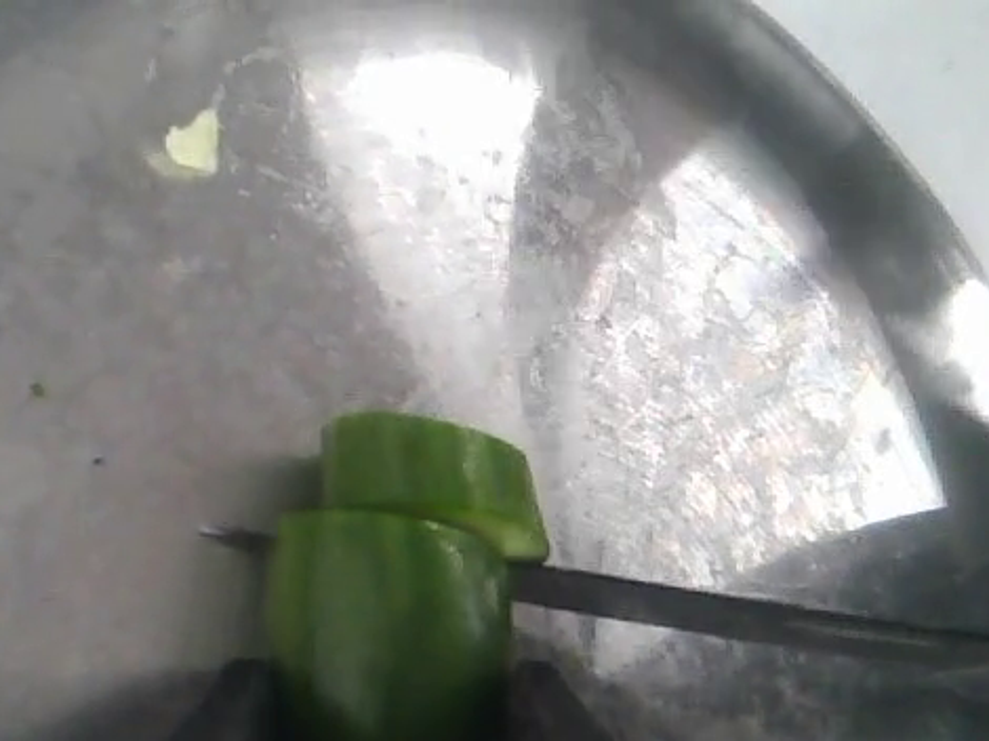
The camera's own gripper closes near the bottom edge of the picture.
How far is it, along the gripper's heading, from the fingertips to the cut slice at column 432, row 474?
0.8 cm
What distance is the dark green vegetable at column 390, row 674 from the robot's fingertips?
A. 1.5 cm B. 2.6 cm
A
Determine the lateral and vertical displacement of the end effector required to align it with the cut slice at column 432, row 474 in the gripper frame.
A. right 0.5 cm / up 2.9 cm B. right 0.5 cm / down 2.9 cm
A
